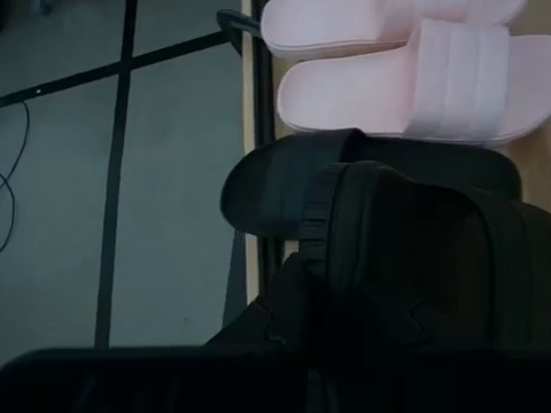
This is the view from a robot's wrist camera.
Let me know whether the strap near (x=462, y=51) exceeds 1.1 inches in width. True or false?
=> True.
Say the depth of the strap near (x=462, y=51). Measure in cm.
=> 29.0 centimeters.
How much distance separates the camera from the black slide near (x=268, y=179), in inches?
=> 12.7 inches.
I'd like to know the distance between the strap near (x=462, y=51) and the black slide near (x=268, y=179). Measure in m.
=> 0.186 meters.
